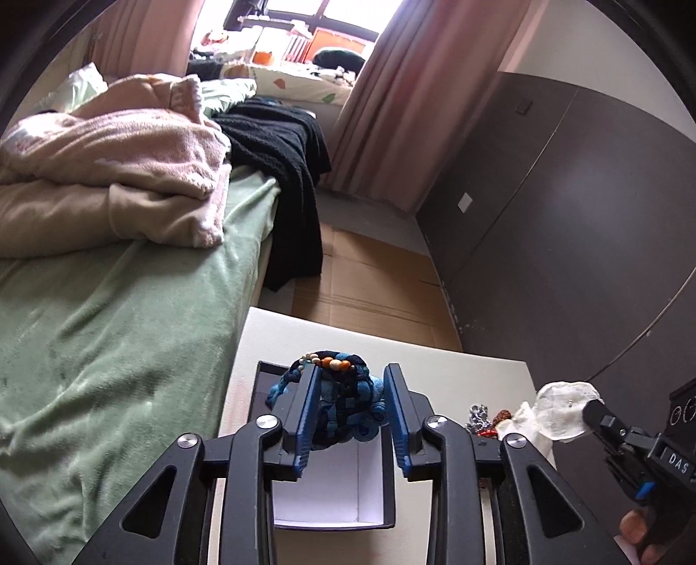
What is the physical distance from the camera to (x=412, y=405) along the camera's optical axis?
0.09 meters

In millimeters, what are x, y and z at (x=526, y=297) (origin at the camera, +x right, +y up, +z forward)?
(588, 15, 758)

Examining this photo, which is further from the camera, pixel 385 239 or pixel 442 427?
pixel 385 239

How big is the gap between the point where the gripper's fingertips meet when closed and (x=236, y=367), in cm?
14.3

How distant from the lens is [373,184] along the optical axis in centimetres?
145.2

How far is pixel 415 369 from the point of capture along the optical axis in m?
0.30

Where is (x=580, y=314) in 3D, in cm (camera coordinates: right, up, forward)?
(64.4, -3.2, 54.1)

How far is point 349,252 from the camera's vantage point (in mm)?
1176

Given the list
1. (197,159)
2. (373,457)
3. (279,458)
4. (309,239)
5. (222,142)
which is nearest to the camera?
(279,458)

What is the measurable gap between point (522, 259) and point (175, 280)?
98.0 centimetres

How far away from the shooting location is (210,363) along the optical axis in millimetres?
223

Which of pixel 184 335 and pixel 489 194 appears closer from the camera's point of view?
pixel 184 335

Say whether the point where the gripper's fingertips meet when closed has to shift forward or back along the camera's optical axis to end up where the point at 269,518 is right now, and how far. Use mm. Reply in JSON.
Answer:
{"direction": "back", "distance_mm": 84}

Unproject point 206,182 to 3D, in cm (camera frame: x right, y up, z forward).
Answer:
(-19.7, 16.4, 30.3)

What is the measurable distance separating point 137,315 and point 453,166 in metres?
1.58

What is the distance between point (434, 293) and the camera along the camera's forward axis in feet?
3.95

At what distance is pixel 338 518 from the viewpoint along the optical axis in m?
0.16

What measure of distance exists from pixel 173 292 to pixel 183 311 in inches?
1.16

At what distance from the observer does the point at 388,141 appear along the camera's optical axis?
1263 mm

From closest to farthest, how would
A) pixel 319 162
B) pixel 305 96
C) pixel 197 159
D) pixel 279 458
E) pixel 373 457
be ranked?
pixel 279 458 → pixel 373 457 → pixel 197 159 → pixel 319 162 → pixel 305 96

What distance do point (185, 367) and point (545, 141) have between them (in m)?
1.24

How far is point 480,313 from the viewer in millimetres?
967

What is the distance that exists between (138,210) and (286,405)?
0.30 meters

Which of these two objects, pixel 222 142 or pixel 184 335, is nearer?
pixel 184 335

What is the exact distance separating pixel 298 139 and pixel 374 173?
792 millimetres

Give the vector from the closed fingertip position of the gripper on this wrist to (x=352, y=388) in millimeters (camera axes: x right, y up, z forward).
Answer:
(1, -4, -14)

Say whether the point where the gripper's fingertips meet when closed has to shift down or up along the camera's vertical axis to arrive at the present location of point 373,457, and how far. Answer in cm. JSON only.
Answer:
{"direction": "down", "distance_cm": 8.3}
